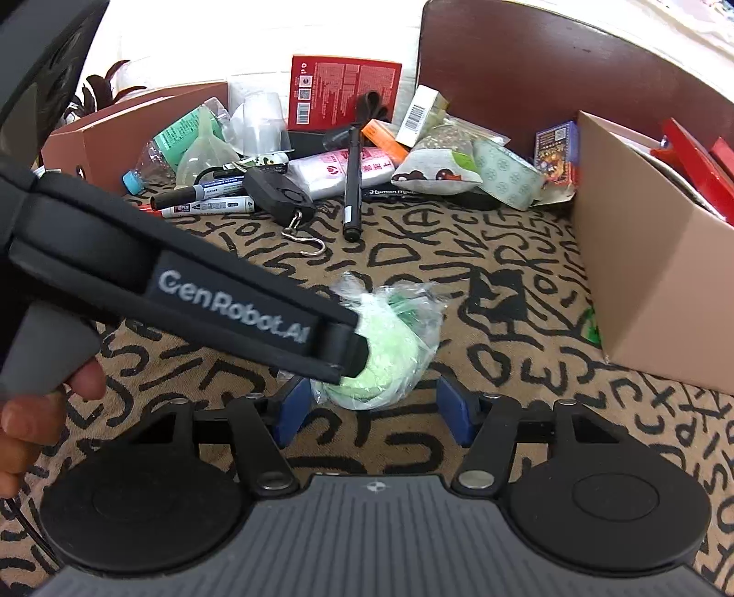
The surface at (539, 69) is at a depth of 32 centimeters.
Looking through the camera, the surface at (658, 182) is about 14 centimeters away.
Measured from the camera, the surface at (317, 70) is 34 centimeters away.
